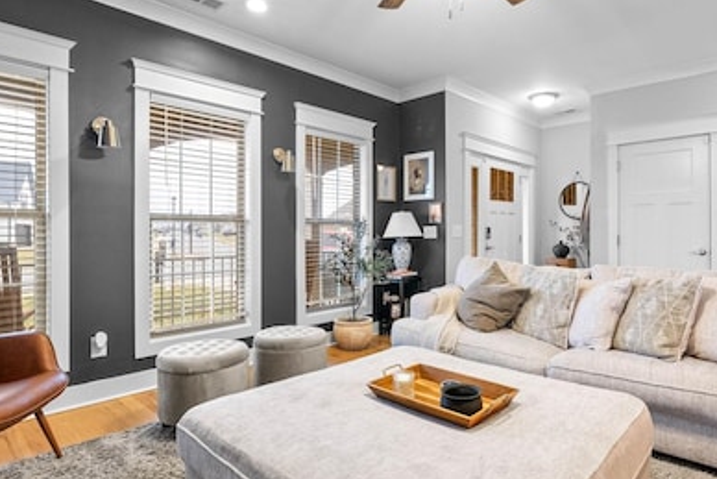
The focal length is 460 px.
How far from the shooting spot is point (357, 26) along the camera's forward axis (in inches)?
142

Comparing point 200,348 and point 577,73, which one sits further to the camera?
point 577,73

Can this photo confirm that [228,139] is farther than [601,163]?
No

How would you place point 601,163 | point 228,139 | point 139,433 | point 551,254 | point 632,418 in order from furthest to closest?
point 551,254 → point 601,163 → point 228,139 → point 139,433 → point 632,418

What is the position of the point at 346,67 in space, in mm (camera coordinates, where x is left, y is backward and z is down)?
(89, -4510, -1686)

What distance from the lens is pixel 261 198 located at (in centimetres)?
401

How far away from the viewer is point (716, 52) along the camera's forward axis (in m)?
3.72

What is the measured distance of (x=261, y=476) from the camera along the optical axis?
1.32 metres

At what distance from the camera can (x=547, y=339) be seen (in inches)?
104

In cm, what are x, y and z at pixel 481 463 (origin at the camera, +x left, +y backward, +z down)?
(-34, -124, 61)

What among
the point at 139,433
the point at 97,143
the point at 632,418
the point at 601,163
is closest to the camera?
the point at 632,418

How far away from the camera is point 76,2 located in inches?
123

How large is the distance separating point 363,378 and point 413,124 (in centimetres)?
365

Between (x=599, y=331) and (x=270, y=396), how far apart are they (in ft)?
5.82

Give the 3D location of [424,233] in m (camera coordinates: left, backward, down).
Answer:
(-0.73, -4.89, -0.06)

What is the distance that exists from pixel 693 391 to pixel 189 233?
134 inches

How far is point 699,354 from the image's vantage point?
2.21 metres

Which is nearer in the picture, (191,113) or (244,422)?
(244,422)

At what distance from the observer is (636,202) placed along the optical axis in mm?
4376

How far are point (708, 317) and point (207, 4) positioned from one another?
3732 millimetres

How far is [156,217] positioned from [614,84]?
446cm

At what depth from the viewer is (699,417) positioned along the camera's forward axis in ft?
6.26

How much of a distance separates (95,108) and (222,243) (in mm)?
1282
